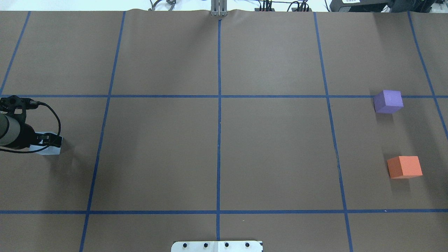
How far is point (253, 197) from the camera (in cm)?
77.6
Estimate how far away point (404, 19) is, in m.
1.03
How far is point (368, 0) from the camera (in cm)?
113.6
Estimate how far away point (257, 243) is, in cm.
71.9
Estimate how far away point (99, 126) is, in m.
0.85
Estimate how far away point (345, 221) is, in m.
0.76
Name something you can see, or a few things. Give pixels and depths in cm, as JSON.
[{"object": "aluminium frame post", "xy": [218, 8], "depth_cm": 98.7}, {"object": "black power adapter box", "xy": [336, 6], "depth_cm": 114.2}, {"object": "orange foam block", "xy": [399, 167], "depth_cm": 76.4}, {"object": "purple foam block", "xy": [385, 102], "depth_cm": 83.8}]
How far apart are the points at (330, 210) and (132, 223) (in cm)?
61.1
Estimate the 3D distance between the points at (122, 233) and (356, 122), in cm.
85.1
